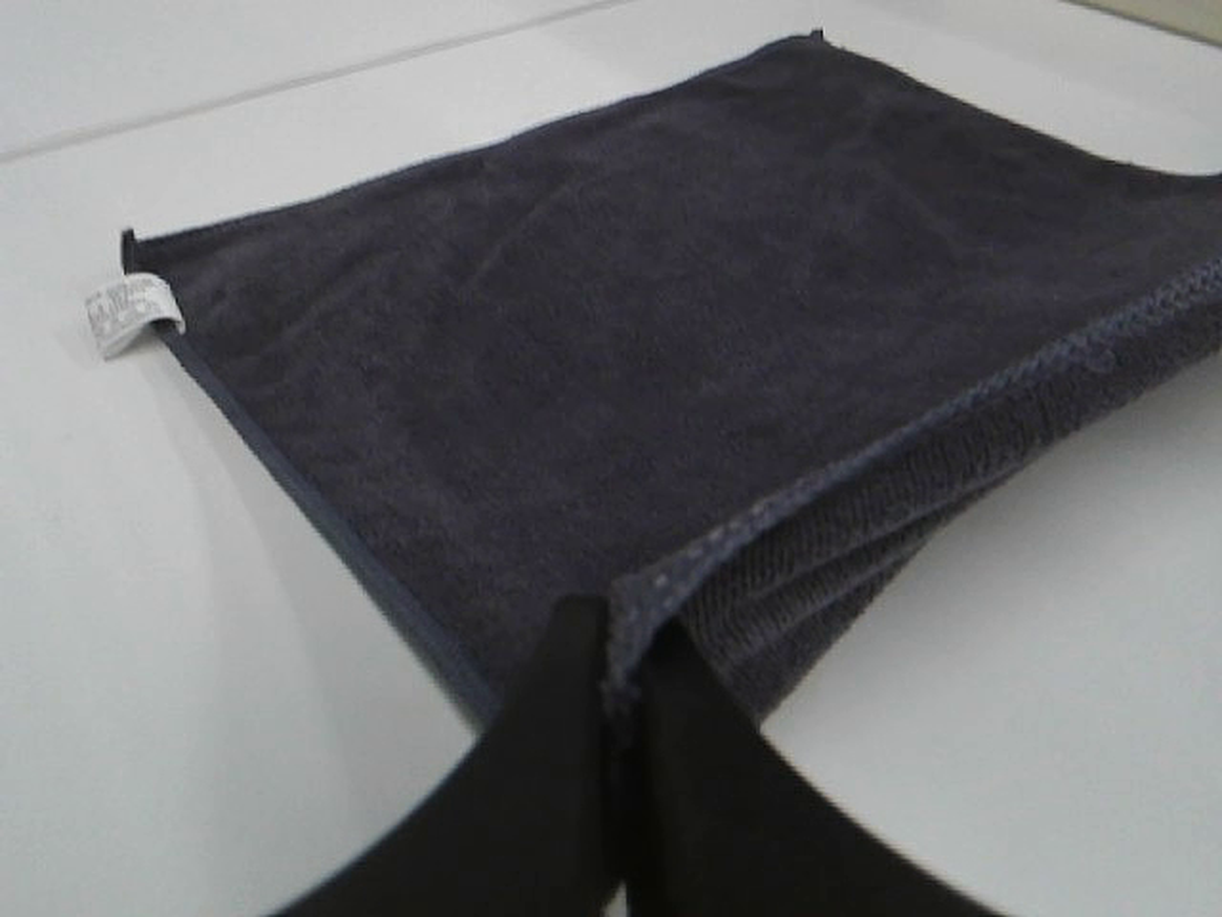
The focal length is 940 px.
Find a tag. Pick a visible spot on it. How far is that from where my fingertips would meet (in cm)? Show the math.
Where the fingertips would meet: at (606, 664), depth ~ 12.1 cm
Tag: at (117, 312), depth ~ 29.3 cm
Ahead = object depth - fingertip depth = 29.3 - 12.1 = 17.2 cm
Right of the fingertips ~ -15.1 cm
Down from the fingertips ~ -6.4 cm
Straight-line distance = sqrt(ahead**2 + right**2 + down**2) = sqrt(17.2**2 + (-15.1)**2 + (-6.4)**2) = 23.8 cm
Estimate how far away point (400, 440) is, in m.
0.262
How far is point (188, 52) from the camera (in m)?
0.461
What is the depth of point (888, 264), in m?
0.322
